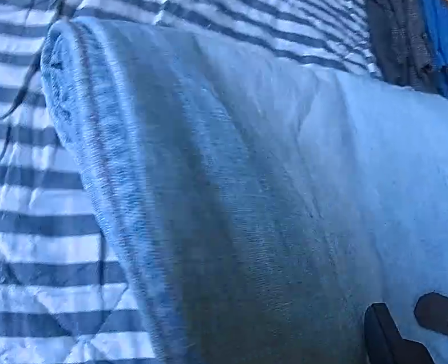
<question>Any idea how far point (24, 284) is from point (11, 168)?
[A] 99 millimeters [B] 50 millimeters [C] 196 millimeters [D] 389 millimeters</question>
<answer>B</answer>
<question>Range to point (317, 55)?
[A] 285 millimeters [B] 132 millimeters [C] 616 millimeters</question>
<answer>A</answer>
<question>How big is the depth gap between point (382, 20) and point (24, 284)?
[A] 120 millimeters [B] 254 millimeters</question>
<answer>B</answer>
